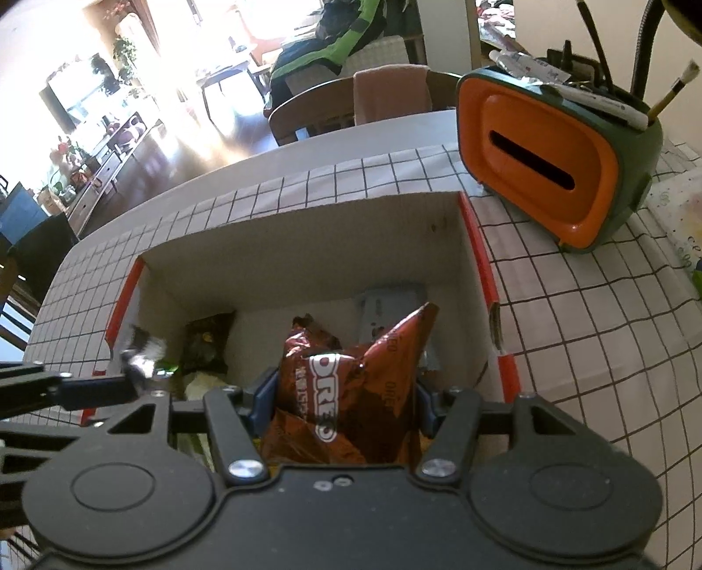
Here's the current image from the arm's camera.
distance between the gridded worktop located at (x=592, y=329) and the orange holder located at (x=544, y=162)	15 cm
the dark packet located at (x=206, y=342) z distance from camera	28 cm
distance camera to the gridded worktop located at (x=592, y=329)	22 cm
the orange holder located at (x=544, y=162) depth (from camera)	23 cm
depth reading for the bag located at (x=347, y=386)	11 cm
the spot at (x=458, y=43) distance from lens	143 cm
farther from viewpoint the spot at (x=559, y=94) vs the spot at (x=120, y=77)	The spot at (x=120, y=77)
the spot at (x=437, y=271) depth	26 cm
